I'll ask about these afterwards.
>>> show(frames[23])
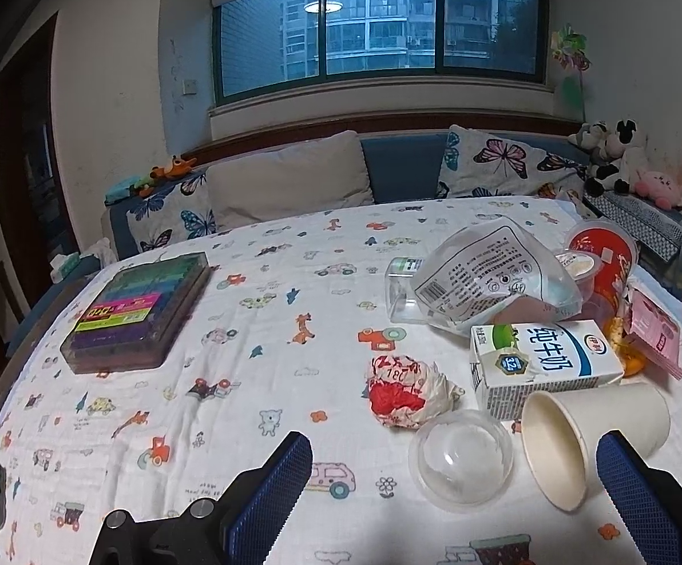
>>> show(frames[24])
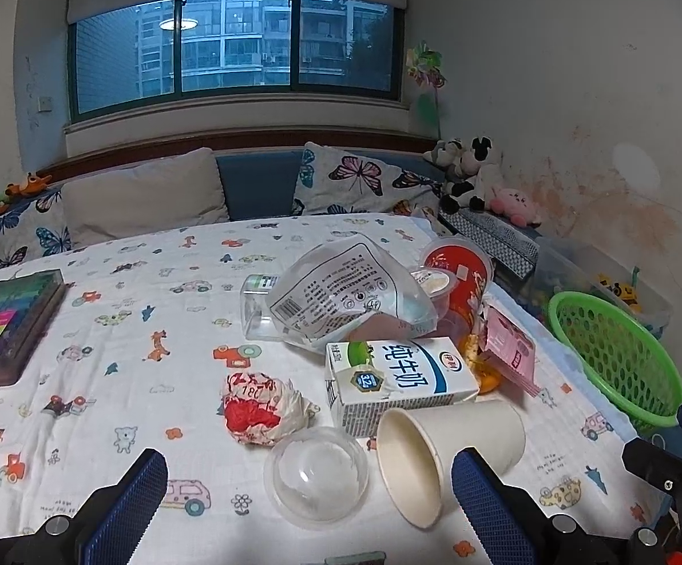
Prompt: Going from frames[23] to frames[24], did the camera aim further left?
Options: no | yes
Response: no

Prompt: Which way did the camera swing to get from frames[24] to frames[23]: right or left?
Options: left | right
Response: left

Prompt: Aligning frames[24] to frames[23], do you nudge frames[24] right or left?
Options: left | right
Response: right

